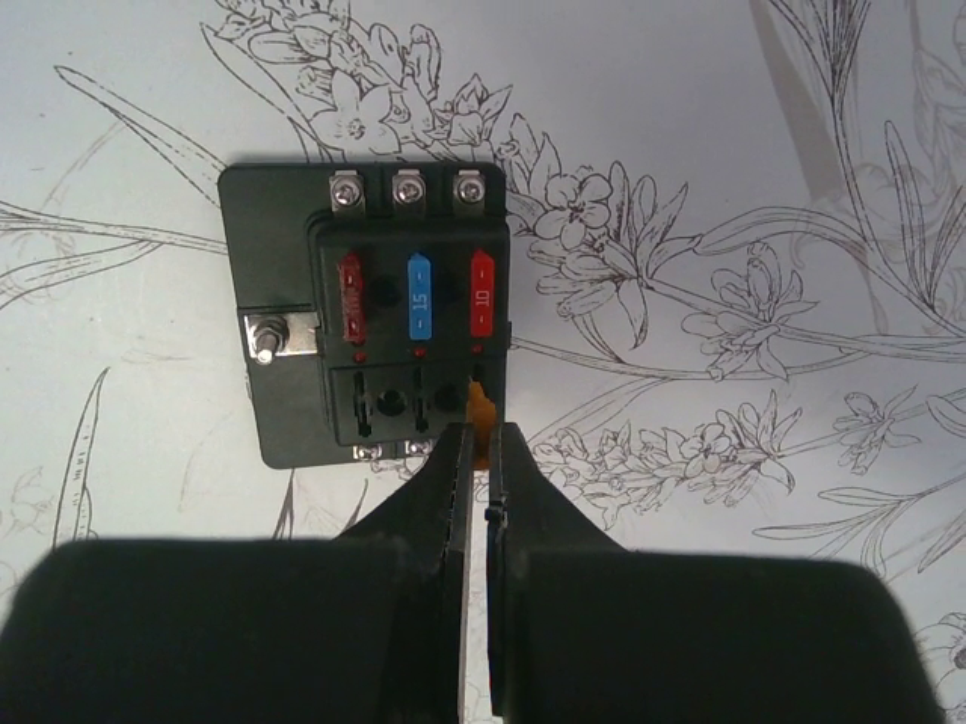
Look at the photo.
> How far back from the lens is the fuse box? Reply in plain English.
The depth is 13.8 centimetres.
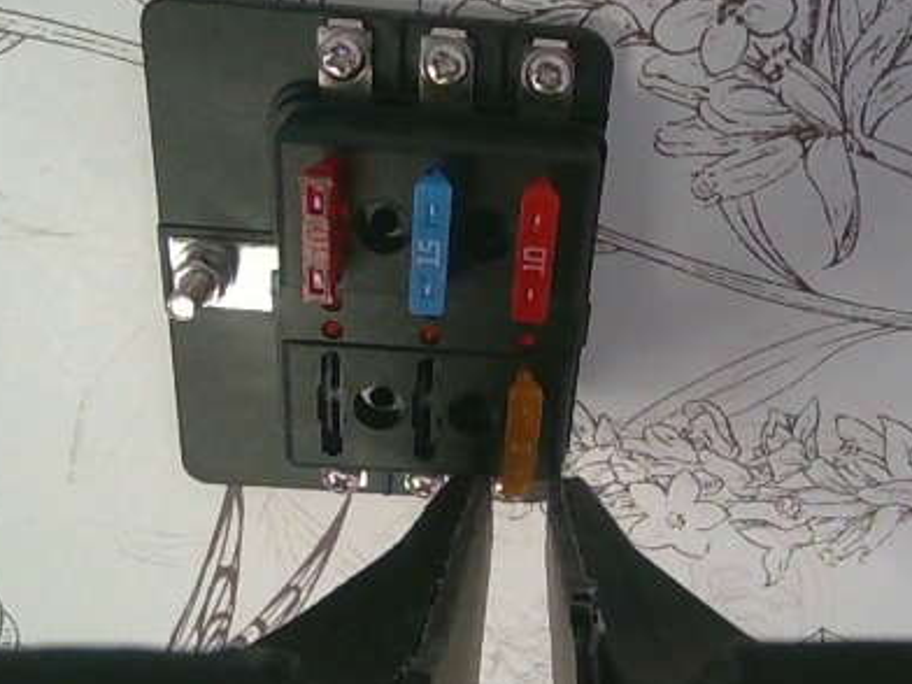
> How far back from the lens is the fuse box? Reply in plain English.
The depth is 13.4 centimetres.
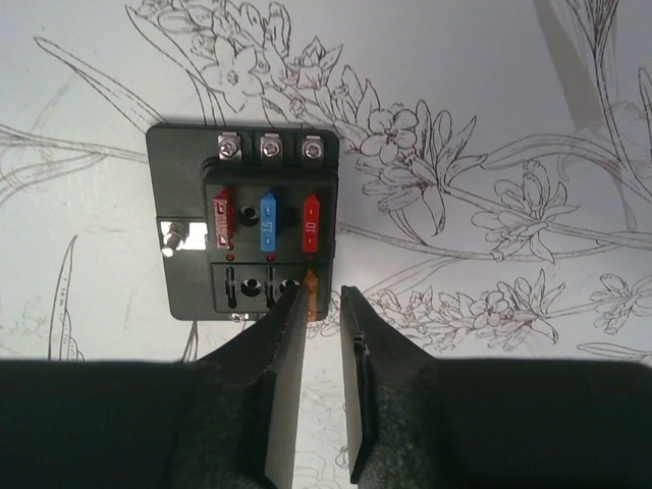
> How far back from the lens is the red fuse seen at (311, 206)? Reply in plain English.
The depth is 14.5 centimetres.
